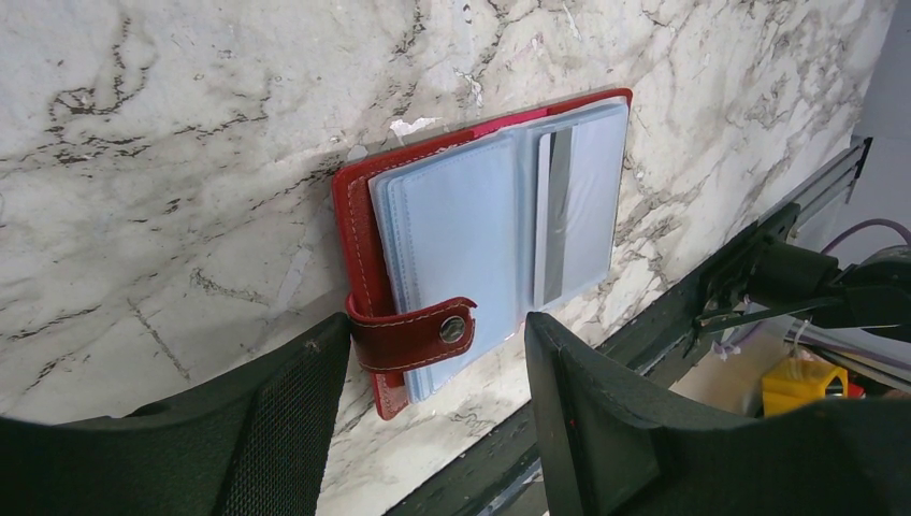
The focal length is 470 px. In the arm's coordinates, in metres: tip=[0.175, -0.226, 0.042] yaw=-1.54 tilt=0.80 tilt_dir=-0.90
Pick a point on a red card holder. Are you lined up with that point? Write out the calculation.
Red card holder: at (403, 343)
Where the gripper would land if lowered straight down: (437, 321)
Error right in the image ~ -0.013 m
Error up in the image ~ -0.002 m
Image right, in the arm's axes = (cos(yaw), sin(yaw)) = (cos(-1.54), sin(-1.54)) = (0.031, -1.000)
Image up, in the arm's axes = (-sin(yaw), cos(yaw)) = (1.000, 0.031)
Move = error right * image right + error up * image up = -0.013 * (0.031, -1.000) + (-0.002) * (1.000, 0.031) = (-0.002, 0.013) m
Target = tip + move = (0.175, -0.226) + (-0.002, 0.013) = (0.173, -0.213) m
Length of the move = sqrt((-0.002)**2 + 0.013**2) = 0.013 m
Lined up (within 0.02 m)? 0.013 < 0.02, so yes
